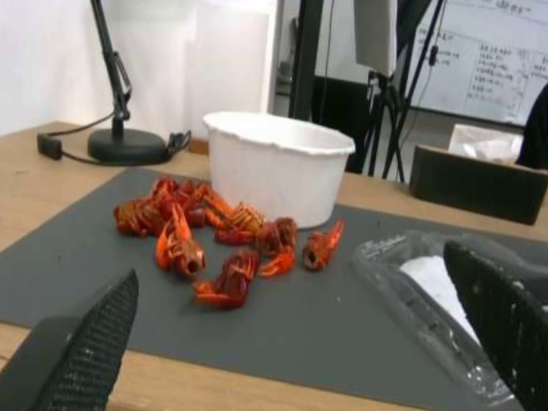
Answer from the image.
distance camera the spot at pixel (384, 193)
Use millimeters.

762 millimeters

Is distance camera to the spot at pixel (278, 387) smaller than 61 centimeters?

Yes

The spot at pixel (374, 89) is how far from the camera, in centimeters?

244.3 centimeters

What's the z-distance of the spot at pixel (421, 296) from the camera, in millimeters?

381 millimeters

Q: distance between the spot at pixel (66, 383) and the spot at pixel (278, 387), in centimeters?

20.6 centimeters

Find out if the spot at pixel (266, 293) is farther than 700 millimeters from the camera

No

